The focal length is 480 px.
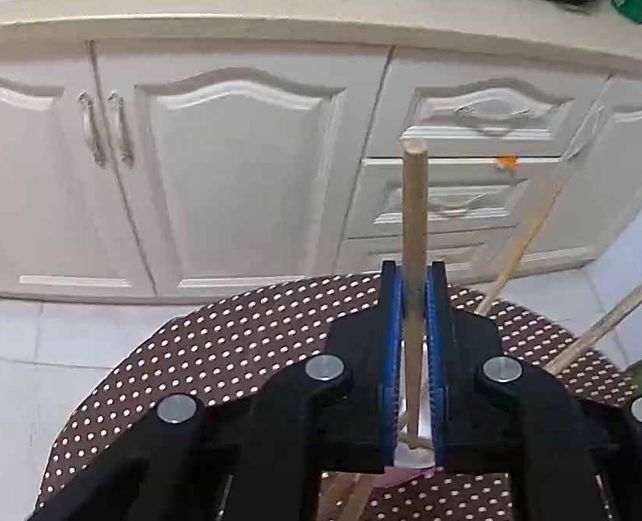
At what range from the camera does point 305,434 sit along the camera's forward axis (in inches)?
2.83

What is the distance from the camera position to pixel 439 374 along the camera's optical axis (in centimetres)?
8.1

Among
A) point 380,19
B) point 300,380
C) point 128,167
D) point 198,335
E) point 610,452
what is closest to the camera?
point 610,452

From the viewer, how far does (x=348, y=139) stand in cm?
71.5

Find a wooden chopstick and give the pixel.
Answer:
(412,207)

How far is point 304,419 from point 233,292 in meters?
1.027

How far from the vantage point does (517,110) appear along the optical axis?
0.702 m

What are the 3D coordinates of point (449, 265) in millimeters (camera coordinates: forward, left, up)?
(1119, -305, -15)

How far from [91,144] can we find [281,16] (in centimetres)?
35.2

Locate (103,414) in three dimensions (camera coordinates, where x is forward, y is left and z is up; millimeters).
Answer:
(337, 174, -127)

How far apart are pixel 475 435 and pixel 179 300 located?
1.092 metres

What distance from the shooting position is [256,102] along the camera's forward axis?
2.074 ft

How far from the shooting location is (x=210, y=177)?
753 mm

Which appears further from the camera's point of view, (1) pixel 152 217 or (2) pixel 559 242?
(2) pixel 559 242

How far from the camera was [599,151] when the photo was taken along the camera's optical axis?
82.0 centimetres

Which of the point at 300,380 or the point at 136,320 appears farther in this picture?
the point at 136,320

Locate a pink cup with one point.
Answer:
(411, 458)

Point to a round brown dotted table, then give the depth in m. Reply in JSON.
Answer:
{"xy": [225, 361], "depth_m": 0.377}

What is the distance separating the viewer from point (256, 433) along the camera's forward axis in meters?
0.072

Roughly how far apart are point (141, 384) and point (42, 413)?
2.680ft
